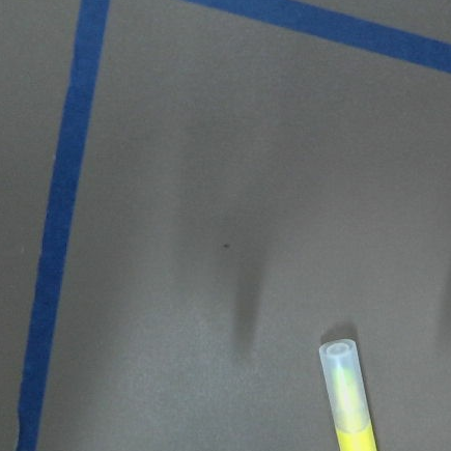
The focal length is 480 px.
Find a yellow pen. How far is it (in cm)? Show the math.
Location: (339, 357)
Opposite edges: (333, 420), (368, 414)
Span in the image = √((368 − 333)² + (420 − 414)²) = 36 px
Actual span ≈ 1.5 cm
Depth = focal length × actual span ÷ span in the image = 480 × 1.5 ÷ 36 = 20.0 cm
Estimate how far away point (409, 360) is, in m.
0.206
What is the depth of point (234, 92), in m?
0.179
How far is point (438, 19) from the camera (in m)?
0.178
